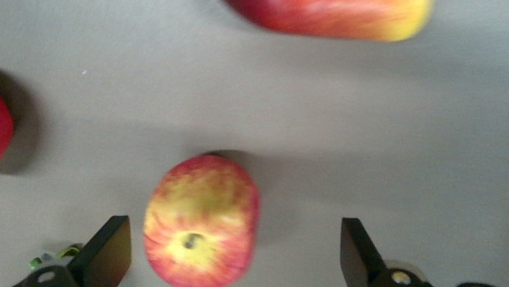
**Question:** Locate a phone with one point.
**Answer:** Not in frame

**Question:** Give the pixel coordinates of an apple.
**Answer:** [202, 222]

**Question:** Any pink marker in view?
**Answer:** No

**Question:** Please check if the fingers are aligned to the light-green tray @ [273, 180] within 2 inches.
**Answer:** No light-green tray in this image

